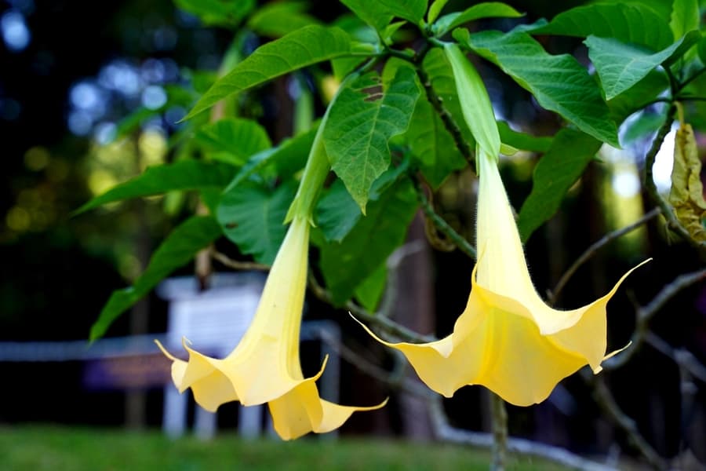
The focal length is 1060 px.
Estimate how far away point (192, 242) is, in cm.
111.3
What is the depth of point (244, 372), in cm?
77.3
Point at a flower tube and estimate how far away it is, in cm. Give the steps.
Location: (504, 297)
Edge pixels: (454, 46), (523, 404)
Size in the image = sqrt((523 - 454)**2 + (404 - 46)**2) = 365 px
True size ~ 23.9 cm
Depth = focal length * true size / size in the image = 1060 * 23.9 / 365 = 69.4 cm
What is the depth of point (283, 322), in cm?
81.3
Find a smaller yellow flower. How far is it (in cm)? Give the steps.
Location: (269, 354)
Edge pixels: (277, 432), (294, 216)
Size in the image = sqrt((294 - 277)**2 + (432 - 216)**2) = 217 px
True size ~ 16.2 cm
Depth = focal length * true size / size in the image = 1060 * 16.2 / 217 = 79.1 cm
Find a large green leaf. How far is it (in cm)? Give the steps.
Location: (278, 60)
Edge pixels: (185, 118), (345, 32)
Size in the image = sqrt((345 - 185)**2 + (118 - 32)**2) = 182 px
True size ~ 14.5 cm
Depth = focal length * true size / size in the image = 1060 * 14.5 / 182 = 84.5 cm
